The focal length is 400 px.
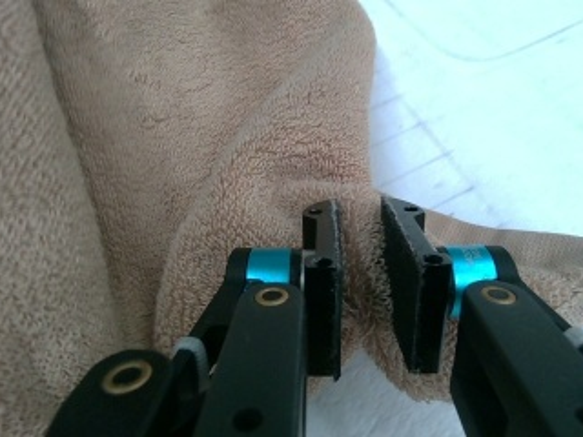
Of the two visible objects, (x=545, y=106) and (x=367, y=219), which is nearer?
(x=367, y=219)

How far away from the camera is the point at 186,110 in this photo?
0.607ft

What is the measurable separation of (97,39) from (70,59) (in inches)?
0.70

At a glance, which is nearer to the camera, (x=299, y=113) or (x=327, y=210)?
(x=327, y=210)

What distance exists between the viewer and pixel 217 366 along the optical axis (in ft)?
0.177

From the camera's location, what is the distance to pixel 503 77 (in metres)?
0.186

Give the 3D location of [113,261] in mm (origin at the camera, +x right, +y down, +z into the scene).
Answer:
(-64, 16, 148)

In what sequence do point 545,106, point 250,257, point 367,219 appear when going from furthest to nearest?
point 545,106 → point 367,219 → point 250,257

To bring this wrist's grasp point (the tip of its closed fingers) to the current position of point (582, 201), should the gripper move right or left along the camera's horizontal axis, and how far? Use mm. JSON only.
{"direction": "right", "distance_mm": 102}

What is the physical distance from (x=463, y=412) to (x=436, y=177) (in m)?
0.118

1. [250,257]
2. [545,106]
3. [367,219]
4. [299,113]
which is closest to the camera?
[250,257]

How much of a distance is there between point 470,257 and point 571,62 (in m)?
0.169

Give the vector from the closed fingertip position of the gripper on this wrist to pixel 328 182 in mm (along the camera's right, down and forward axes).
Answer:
(-5, -20, 12)

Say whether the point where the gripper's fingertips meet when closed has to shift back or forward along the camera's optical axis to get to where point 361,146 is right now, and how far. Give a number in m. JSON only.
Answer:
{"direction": "forward", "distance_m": 0.025}

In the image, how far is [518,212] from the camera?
6.12 inches

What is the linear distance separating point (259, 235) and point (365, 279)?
0.032 metres

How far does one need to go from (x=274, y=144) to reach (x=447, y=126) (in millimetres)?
96

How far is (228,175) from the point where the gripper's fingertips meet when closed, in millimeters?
43

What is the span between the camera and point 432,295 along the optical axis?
7.6cm

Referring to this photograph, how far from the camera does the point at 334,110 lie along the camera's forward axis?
138 mm

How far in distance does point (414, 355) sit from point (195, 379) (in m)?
0.044

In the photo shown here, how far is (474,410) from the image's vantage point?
0.064m

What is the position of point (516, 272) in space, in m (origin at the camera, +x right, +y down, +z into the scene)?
(0.045, 0.011, 0.076)

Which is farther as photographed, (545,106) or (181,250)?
(545,106)

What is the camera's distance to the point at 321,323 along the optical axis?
78 millimetres

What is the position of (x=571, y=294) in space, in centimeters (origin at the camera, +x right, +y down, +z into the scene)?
(7.0, 1.9, 9.4)

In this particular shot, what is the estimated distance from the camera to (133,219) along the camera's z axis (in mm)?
160
